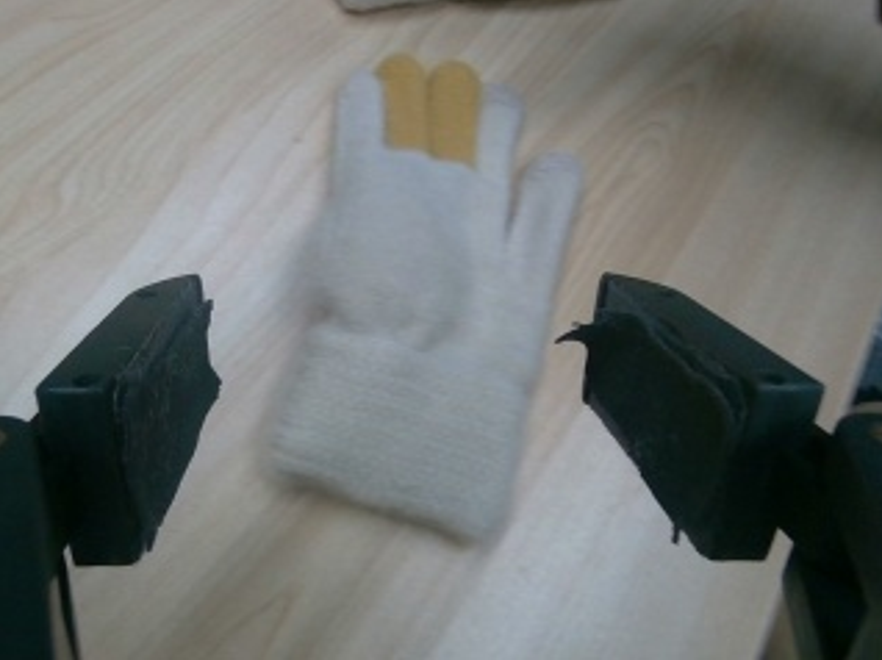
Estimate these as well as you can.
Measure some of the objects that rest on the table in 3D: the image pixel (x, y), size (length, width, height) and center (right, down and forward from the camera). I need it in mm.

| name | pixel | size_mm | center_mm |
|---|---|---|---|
| white knit glove | [411, 392] | [188, 97, 28] | [4, -29, 217] |

